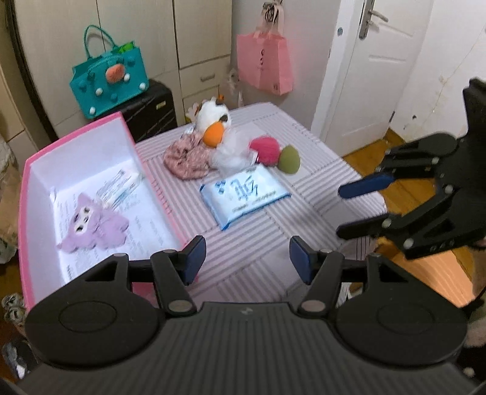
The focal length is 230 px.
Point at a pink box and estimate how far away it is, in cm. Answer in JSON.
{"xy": [81, 161], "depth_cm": 33.9}
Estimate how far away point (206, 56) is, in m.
1.109
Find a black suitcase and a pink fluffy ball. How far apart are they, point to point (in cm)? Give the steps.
Black suitcase: at (149, 114), depth ≈ 87.1 cm
Pink fluffy ball: at (267, 147), depth ≈ 40.5 cm
Difference in the image plane ≈ 50.7 cm
Depth difference = 87.1 - 40.5 = 46.6 cm
Distance = √(difference in the image plane² + depth difference²) = √(50.7² + 46.6²) = 68.9 cm
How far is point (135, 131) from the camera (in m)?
0.866
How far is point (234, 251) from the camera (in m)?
0.314
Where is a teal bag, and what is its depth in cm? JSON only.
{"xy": [105, 81], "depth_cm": 66.6}
